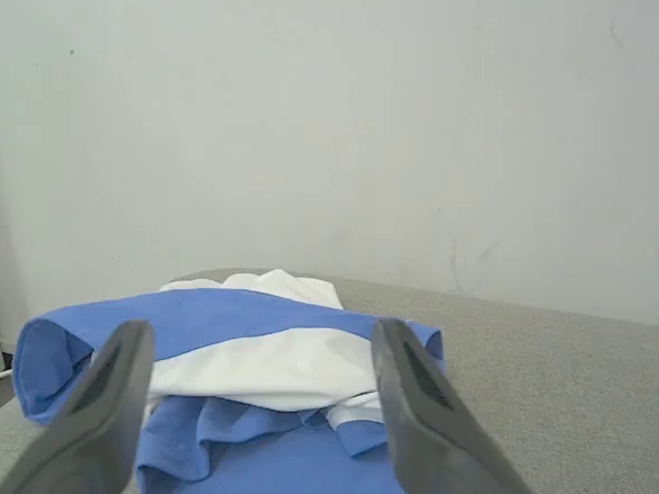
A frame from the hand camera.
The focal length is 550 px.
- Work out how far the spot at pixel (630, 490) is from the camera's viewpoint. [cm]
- ~28.9 cm
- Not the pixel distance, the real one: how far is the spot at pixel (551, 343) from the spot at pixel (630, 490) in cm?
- ~15.0 cm
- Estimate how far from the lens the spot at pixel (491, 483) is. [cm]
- ~6.8 cm
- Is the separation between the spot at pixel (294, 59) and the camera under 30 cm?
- No
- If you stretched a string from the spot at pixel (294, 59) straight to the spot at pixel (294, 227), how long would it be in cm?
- ~21.4 cm
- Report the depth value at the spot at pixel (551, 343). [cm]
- ~43.0 cm
